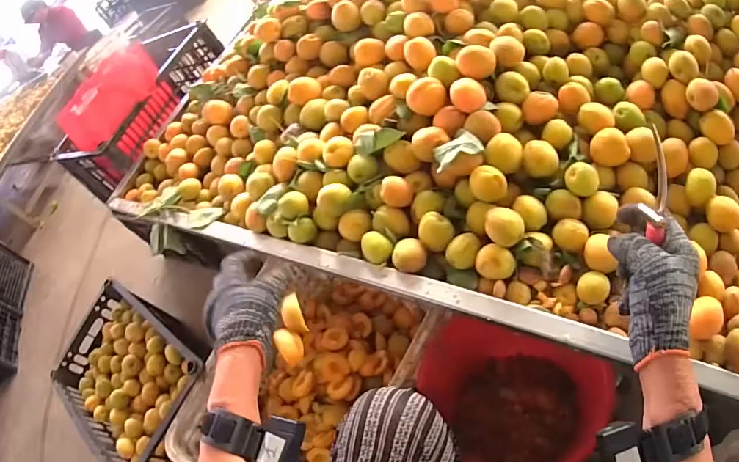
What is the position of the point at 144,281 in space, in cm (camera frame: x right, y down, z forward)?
(-75.8, 15.4, 138.8)

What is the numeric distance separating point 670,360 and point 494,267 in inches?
9.35

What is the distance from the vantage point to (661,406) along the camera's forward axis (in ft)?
0.938

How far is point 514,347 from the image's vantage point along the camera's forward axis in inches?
31.05

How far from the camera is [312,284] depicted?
0.985 metres

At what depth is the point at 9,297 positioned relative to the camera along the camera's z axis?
1.618 meters

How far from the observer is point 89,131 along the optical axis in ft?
3.023

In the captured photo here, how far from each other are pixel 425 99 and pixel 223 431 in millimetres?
467

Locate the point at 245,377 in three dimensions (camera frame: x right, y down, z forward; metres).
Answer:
(-0.114, 0.134, 0.391)

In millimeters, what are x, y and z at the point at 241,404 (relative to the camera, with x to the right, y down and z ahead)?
(-118, 158, 382)

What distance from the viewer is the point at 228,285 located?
447 millimetres

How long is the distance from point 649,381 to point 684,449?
0.066 m

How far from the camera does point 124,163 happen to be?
98.2 cm

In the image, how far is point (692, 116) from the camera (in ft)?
1.700

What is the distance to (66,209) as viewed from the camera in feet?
6.491
